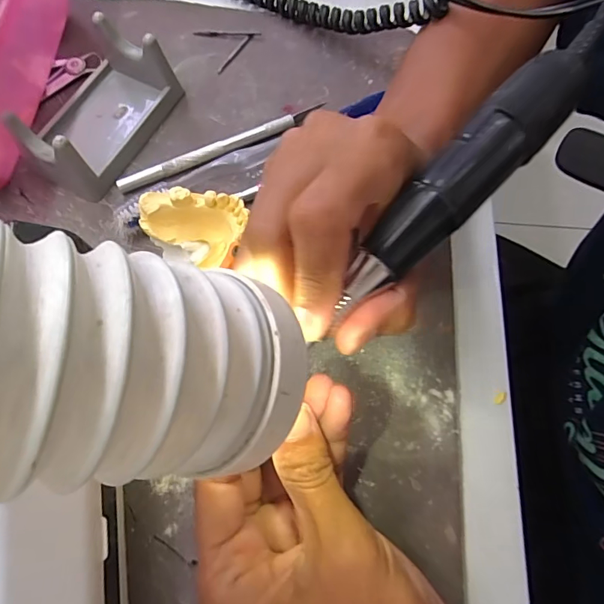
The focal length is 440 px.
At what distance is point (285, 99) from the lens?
0.29 metres

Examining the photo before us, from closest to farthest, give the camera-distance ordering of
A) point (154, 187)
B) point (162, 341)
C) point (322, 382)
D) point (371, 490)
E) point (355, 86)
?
point (162, 341) < point (322, 382) < point (371, 490) < point (154, 187) < point (355, 86)

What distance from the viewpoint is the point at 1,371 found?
75 mm

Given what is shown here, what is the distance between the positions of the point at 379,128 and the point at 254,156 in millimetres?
130

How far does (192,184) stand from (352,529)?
20.5 centimetres

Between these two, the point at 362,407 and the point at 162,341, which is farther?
the point at 362,407

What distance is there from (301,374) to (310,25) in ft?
0.92

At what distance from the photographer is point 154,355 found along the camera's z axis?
0.09 metres

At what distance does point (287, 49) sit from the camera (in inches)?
12.08

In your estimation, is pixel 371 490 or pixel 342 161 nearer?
pixel 342 161

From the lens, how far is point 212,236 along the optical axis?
0.23 m

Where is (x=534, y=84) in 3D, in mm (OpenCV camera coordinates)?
(85, -80, 160)

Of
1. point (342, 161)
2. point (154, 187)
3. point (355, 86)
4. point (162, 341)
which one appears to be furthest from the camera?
point (355, 86)

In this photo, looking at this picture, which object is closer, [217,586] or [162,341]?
[162,341]

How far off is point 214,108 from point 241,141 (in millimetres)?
36

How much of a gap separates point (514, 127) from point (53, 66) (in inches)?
11.56

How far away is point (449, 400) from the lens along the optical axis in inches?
8.81

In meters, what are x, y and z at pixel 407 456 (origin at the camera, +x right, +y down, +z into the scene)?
(0.052, 0.076, 0.214)

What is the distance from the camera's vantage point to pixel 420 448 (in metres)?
0.21

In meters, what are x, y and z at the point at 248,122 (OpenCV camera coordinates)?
(-0.034, -0.116, 0.280)

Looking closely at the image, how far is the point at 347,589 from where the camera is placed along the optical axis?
0.14 m

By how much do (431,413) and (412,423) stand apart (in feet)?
0.04

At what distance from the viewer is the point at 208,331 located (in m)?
0.10
